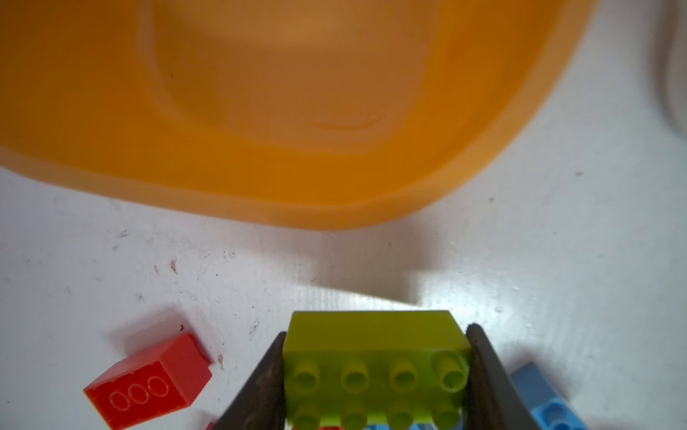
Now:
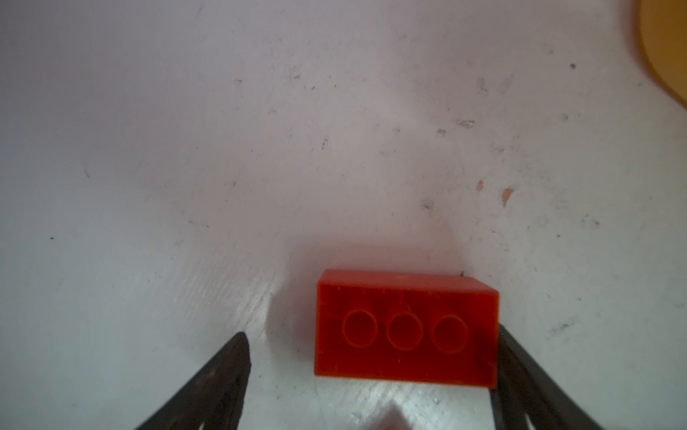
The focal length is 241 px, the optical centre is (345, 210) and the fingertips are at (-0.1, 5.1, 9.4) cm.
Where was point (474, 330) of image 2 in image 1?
[166, 380]
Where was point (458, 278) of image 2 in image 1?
[174, 334]
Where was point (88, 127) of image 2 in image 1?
out of view
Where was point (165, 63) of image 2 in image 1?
out of view
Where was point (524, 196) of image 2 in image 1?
[183, 261]
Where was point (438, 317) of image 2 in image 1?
[147, 381]
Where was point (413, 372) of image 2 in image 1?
[155, 412]
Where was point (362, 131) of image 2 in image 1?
[78, 272]
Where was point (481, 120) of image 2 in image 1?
[129, 227]
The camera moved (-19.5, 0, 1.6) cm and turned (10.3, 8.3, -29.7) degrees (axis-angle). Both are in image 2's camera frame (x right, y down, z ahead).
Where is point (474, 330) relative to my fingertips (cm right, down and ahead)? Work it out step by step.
Same point in image 1: (166, 380)
Lens distortion: small
With the camera's turn undone = (166, 380) rotated by (-10.3, -8.3, 29.7) degrees = (-22, 325)
Parallax in x = -22 − 474 = -496 px
Pixels from centre = -22 − 345 = -367 px
Depth = (focal length × move right − pixels from centre × move ahead) ÷ parallax = (241 × (-19.5) − (-367) × 1.6) ÷ (-496) = (-4699.5 − (-587.2)) ÷ (-496) = -4112.3 ÷ (-496) = 8.3 cm
Right of the camera ≈ 4.4 cm
Down from the camera ≈ 3.8 cm
Offset = (right, down, depth) − fingertips = (4.4, 3.8, 8.3) − (-0.1, 5.1, 9.4) = (4.5, -1.3, -1.1) cm
Between the fingers? maybe
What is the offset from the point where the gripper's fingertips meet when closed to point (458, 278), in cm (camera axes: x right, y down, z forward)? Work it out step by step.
Same point in image 1: (174, 334)
Lens distortion: small
With the camera's turn undone = (174, 334) rotated by (-10.3, -8.3, 29.7) degrees = (33, 275)
Parallax in x = 33 − 458 = -425 px
Pixels from centre = 33 − 345 = -312 px
Depth = (focal length × move right − pixels from centre × move ahead) ÷ parallax = (241 × (-19.5) − (-312) × 1.6) ÷ (-425) = (-4699.5 − (-499.2)) ÷ (-425) = -4200.3 ÷ (-425) = 9.9 cm
Right of the camera ≈ 4.6 cm
Down from the camera ≈ 2.6 cm
Offset = (right, down, depth) − fingertips = (4.6, 2.6, 9.9) − (-0.1, 5.1, 9.4) = (4.7, -2.5, 0.5) cm
Between the fingers? no
